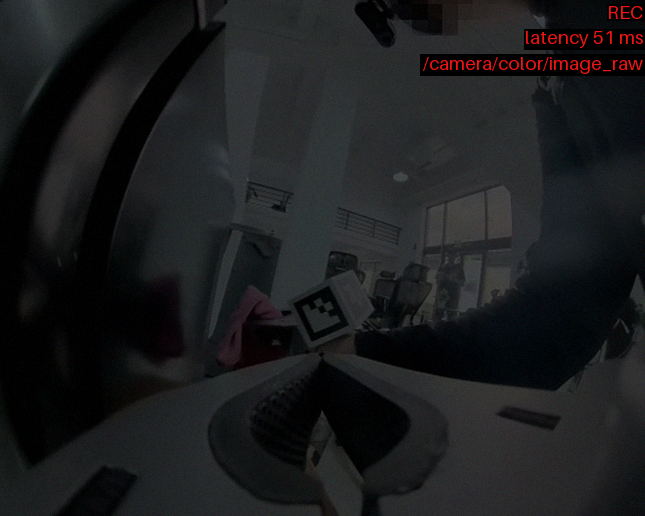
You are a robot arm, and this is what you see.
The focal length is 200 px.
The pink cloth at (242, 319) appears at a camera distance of 0.29 meters.
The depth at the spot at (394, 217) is 7.27 meters.
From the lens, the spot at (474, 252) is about 4.91 meters away.
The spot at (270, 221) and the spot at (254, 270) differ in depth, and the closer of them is the spot at (254, 270).
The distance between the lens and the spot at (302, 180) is 0.92 meters.
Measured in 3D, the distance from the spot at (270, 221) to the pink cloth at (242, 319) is 6.35 meters.
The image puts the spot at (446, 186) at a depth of 5.45 meters.
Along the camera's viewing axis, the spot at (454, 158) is 4.82 meters out.
